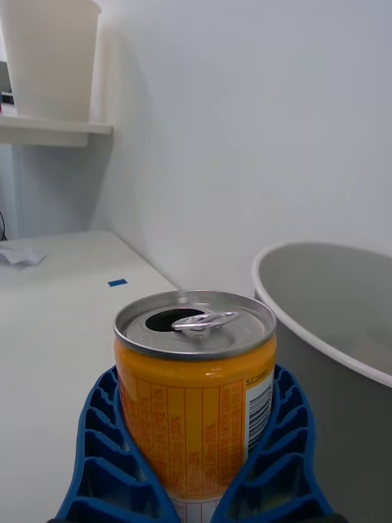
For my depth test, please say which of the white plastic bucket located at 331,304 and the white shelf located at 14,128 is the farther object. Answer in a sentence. Of the white plastic bucket located at 331,304 and the white shelf located at 14,128, the more distant from the viewpoint is the white shelf.
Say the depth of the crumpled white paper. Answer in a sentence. From the viewpoint of this photo, the crumpled white paper is 701 mm away.
